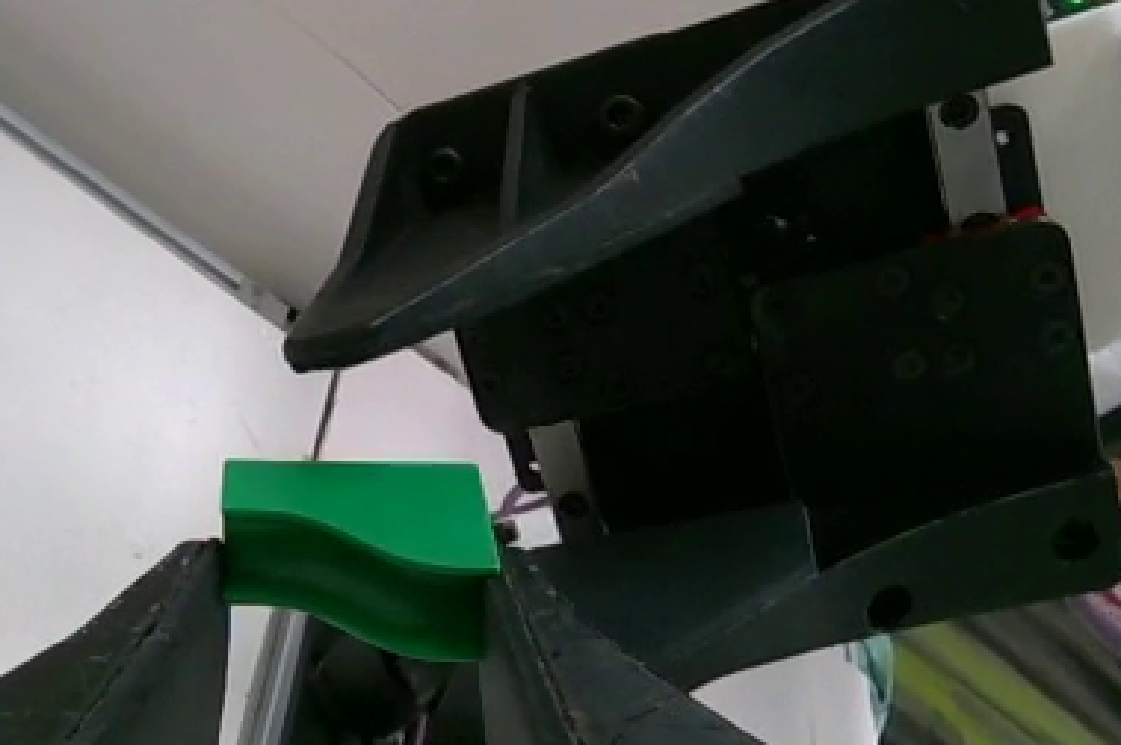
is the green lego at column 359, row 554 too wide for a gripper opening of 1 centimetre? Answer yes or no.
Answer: Yes.
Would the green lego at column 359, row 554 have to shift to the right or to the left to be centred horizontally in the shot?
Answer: Right.
